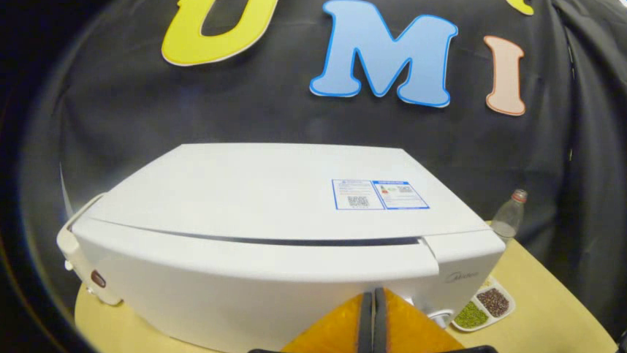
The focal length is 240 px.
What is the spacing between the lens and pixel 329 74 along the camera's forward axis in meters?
0.492

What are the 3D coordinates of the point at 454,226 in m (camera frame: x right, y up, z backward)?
(0.112, -0.046, -0.160)

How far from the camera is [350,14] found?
0.427 meters

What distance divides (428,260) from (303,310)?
9.5cm

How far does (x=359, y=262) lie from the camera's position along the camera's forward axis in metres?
0.132

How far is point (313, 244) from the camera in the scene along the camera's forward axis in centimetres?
14.7

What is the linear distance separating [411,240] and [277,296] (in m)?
0.104

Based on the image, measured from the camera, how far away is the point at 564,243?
1.445 feet

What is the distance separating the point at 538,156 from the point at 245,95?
3.032 feet

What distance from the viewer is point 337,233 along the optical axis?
15.8 centimetres

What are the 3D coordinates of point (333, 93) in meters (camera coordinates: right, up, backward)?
(0.038, 0.217, -0.509)

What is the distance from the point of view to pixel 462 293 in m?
0.154

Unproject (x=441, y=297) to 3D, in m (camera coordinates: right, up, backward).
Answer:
(0.104, -0.118, -0.152)

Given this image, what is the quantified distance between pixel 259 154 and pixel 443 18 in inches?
23.68

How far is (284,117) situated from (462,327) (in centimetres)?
60.8

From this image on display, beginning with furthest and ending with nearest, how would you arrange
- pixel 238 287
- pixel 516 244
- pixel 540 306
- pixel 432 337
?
1. pixel 516 244
2. pixel 540 306
3. pixel 238 287
4. pixel 432 337

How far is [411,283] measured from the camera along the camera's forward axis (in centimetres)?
12.6

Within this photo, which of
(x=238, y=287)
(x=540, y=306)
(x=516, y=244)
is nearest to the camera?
(x=238, y=287)

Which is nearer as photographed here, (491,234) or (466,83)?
(491,234)

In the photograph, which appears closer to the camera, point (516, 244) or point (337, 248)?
point (337, 248)

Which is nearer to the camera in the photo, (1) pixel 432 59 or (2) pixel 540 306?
(2) pixel 540 306

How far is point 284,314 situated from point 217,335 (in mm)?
116

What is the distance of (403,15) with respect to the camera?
419 millimetres
